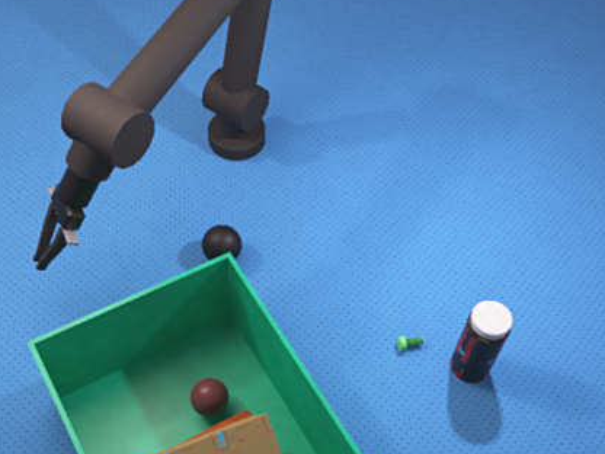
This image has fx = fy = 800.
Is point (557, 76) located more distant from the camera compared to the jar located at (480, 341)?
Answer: Yes.
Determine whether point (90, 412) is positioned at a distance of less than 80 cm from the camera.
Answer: No.
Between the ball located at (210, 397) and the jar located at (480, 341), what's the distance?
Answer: Approx. 39.1 cm.
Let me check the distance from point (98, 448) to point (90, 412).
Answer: Approx. 5.9 cm.
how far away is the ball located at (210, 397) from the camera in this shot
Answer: Approx. 112.6 cm.
